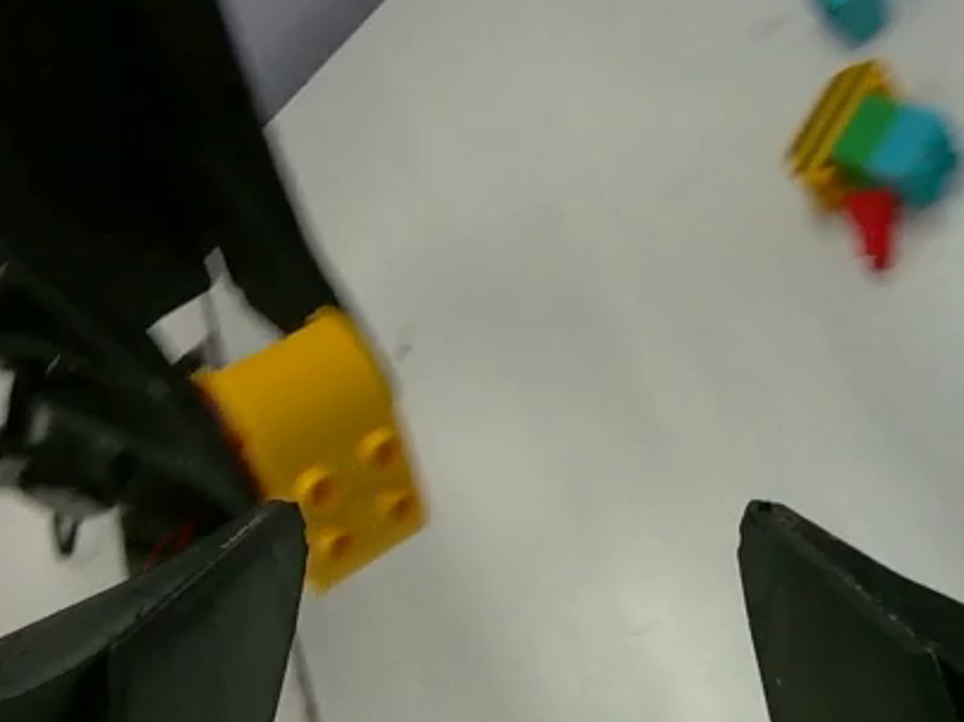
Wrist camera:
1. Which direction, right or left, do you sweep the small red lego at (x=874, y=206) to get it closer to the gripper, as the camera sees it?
Left.
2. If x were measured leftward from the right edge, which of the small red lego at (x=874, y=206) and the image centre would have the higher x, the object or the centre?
The centre.
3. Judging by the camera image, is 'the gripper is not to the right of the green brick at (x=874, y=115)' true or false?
True.
